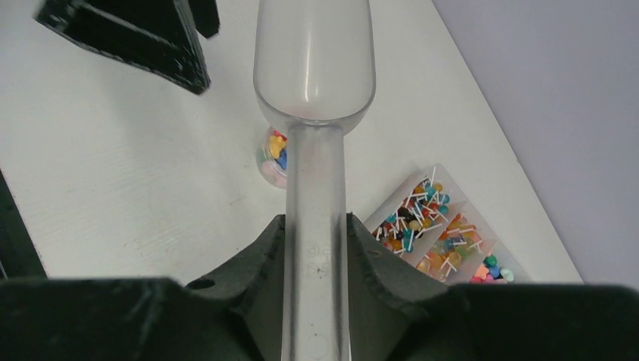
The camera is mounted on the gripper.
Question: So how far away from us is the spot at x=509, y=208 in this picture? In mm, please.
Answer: 568

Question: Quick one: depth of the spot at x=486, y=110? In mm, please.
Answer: 610

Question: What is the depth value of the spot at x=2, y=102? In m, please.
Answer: 0.333

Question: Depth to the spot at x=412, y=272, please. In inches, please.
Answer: 3.3

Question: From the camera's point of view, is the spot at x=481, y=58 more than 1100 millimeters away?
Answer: no

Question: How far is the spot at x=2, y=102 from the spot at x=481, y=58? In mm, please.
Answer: 702

